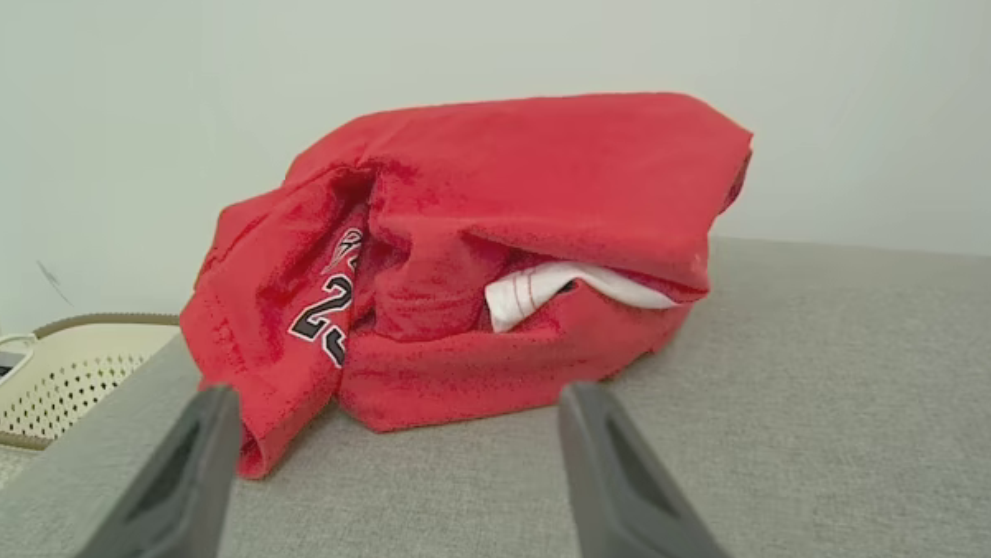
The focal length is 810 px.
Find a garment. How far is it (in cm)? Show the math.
Pixel: (492, 251)
Edges: (182, 332), (742, 186)
Size in the image = sqrt((742 - 182)^2 + (332 - 186)^2) = 579 px
True size ≈ 21.4 cm
Distance = focal length * true size / size in the image = 810 * 21.4 / 579 = 29.9 cm
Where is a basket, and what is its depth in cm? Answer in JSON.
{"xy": [60, 377], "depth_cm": 84.9}
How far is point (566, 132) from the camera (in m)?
0.324
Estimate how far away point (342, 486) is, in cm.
28.9
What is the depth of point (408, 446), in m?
0.303
